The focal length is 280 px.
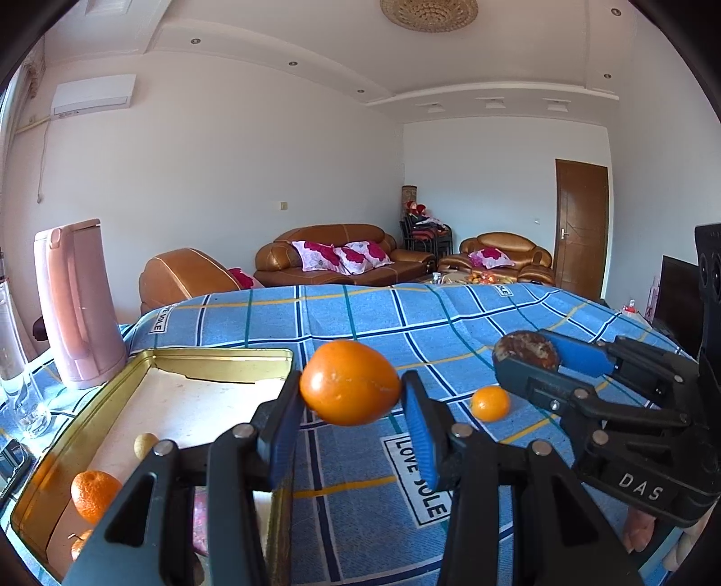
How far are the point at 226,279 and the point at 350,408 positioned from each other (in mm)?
1266

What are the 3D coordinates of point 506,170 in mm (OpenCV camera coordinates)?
(2335, -2088, 3320)

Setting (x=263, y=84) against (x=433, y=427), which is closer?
(x=433, y=427)

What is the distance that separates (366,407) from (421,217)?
4.274 m

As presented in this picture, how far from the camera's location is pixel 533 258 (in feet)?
10.020

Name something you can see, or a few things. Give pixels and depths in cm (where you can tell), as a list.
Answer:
- small orange [490,402]: 22.3 cm
- brown fruit [525,350]: 12.5 cm
- small yellowish fruit [145,444]
- phone [11,458]
- gold tray [216,357]: 27.8 cm
- pink kettle [79,307]

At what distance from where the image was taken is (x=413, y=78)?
2.591 m

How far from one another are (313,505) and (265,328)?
0.902 feet

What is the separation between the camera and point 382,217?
409.7cm

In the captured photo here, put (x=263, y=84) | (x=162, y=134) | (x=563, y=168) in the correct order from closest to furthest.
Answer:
(x=162, y=134)
(x=263, y=84)
(x=563, y=168)

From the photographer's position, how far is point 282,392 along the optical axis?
0.097 meters

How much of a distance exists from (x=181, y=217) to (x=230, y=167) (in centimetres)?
67.8

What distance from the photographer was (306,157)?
9.322 ft

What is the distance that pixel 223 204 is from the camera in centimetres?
227.1

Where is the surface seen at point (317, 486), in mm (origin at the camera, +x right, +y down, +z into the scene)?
(-26, 133, 173)

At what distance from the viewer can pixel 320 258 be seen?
8.080ft

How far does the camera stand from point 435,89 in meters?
2.761

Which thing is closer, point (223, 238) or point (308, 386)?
point (308, 386)
